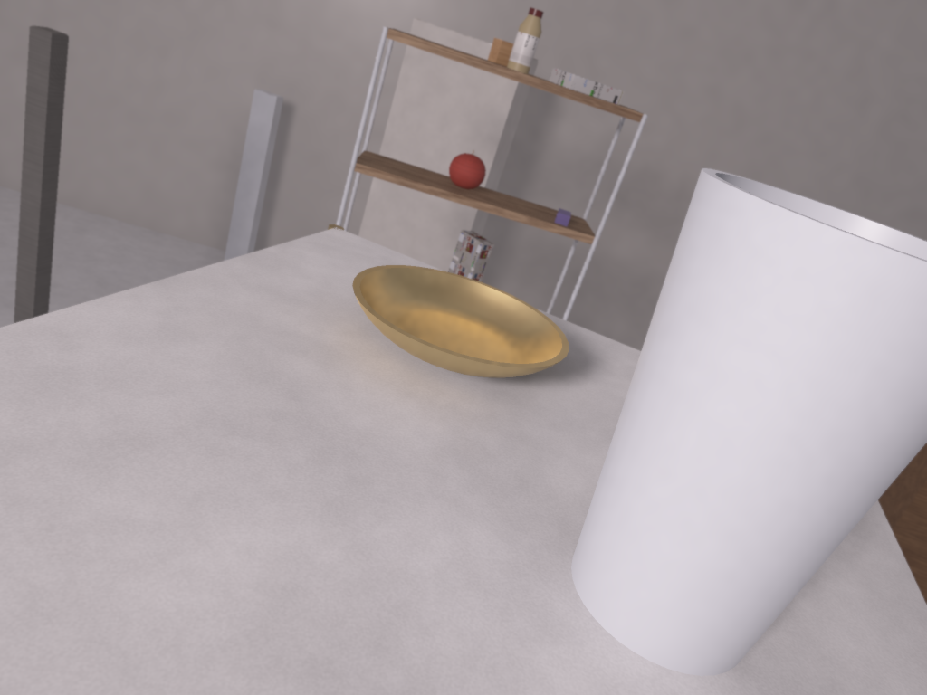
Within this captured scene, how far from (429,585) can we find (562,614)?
0.110 feet

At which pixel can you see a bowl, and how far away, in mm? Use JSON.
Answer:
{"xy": [458, 321], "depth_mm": 311}

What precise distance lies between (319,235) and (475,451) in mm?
193

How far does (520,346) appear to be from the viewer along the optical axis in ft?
0.992

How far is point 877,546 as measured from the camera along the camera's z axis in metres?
0.250

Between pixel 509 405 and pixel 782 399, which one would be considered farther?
pixel 509 405

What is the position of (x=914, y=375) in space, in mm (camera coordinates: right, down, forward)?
(79, 5, 123)

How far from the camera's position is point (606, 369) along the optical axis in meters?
0.325

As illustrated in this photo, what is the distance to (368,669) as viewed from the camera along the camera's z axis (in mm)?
138

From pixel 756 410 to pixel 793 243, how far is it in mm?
32

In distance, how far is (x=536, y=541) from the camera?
192 mm

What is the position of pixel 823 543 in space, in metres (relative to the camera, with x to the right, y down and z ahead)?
(0.075, 0.041, 0.145)

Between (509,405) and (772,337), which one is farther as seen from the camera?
(509,405)

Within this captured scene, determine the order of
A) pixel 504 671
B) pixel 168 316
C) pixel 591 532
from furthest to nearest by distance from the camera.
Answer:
1. pixel 168 316
2. pixel 591 532
3. pixel 504 671

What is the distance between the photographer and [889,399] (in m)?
0.125

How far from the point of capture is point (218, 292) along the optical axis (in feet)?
0.892

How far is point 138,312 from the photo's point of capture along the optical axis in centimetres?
23.9

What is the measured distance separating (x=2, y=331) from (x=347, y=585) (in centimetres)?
13.2
